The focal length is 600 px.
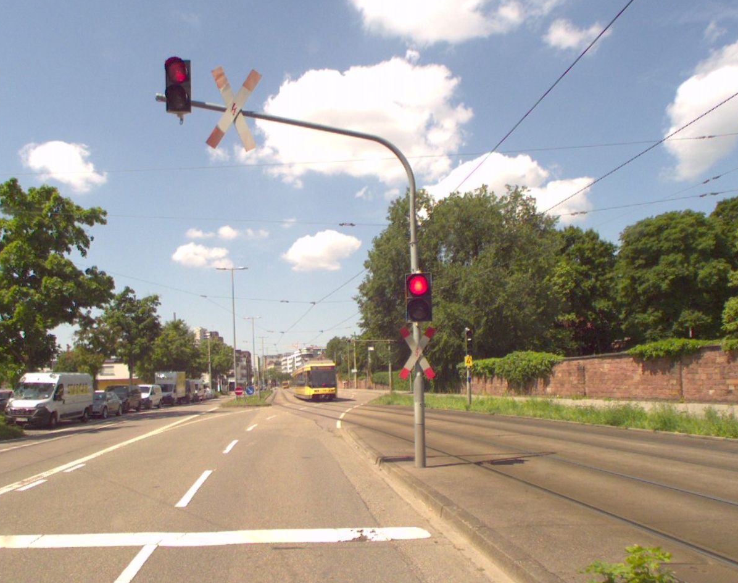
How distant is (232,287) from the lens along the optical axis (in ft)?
145

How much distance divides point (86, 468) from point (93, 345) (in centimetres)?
3167

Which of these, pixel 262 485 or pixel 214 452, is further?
pixel 214 452

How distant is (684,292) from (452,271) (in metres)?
45.0

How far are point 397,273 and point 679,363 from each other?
30493 millimetres

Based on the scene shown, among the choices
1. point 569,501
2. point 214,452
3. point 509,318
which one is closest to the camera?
point 569,501

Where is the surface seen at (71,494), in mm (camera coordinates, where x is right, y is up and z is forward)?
(-4233, -2807, 7668)

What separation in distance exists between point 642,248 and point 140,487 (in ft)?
269

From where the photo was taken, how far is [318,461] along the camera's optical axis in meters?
10.9

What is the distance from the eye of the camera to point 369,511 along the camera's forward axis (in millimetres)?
6718

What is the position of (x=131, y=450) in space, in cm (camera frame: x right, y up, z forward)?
(-576, -374, 1340)

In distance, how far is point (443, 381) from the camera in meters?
53.3

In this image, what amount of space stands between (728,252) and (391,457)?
85.5 metres

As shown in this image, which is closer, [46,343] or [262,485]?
[262,485]

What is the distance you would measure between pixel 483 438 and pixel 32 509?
32.4 feet

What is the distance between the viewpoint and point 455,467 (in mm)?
9249

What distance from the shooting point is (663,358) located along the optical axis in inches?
963

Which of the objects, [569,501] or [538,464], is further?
[538,464]

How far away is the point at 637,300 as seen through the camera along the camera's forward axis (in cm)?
8652

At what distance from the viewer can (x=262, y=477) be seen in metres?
9.02

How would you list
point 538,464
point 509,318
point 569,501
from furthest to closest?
point 509,318
point 538,464
point 569,501

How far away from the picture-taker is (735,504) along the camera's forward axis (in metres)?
6.59

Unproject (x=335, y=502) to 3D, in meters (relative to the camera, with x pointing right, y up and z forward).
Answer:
(-0.43, -2.58, 7.16)
